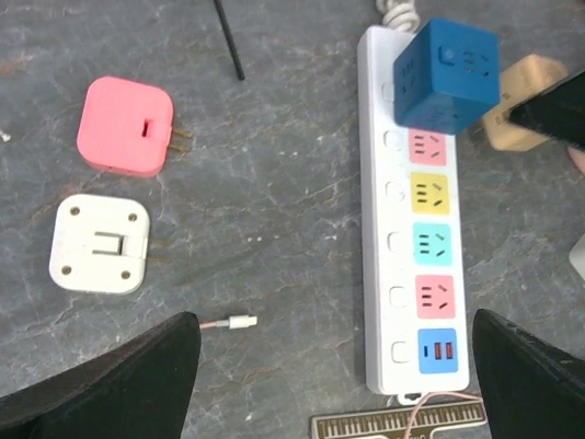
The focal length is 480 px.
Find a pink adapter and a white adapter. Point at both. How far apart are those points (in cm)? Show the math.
Pink adapter: pixel (126, 126), depth ≈ 33.0 cm
White adapter: pixel (99, 243), depth ≈ 31.4 cm
Offset in the image plane ≈ 8.4 cm
Depth offset = 33.0 − 31.4 = 1.6 cm
Total distance = √(offset in the image plane² + depth offset²) = √(8.4² + 1.6²) = 8.6 cm
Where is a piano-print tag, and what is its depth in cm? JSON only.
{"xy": [400, 424], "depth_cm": 36.8}
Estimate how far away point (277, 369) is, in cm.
35.4
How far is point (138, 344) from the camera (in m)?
0.114
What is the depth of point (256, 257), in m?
0.362
